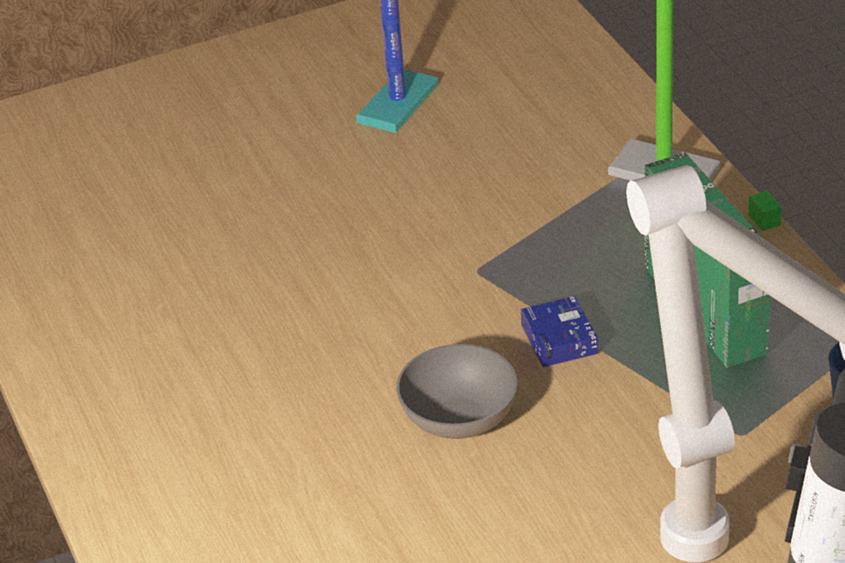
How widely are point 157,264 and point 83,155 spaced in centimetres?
27.5

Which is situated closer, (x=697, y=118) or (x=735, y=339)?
(x=735, y=339)

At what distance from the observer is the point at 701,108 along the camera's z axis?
4585 mm

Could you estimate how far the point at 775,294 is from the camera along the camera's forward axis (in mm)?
2254

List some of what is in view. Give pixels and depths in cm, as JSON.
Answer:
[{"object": "box", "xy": [559, 331], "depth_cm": 267.6}]

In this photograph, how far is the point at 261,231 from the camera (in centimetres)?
290.7

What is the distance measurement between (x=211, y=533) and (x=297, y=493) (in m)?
0.108

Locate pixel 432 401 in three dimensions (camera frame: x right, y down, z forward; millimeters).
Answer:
(12, 141, 2629)

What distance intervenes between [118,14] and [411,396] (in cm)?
86.6

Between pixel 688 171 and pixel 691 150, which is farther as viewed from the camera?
pixel 691 150

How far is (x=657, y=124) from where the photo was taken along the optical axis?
289.2 cm

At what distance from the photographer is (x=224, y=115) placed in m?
3.113

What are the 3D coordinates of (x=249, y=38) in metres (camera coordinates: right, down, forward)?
(-0.251, -0.353, 3.259)

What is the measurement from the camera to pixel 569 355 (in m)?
2.669

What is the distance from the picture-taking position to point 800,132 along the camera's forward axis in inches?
177.20

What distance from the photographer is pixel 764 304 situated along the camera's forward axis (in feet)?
8.558

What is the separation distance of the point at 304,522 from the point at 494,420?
244mm

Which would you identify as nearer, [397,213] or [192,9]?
[397,213]
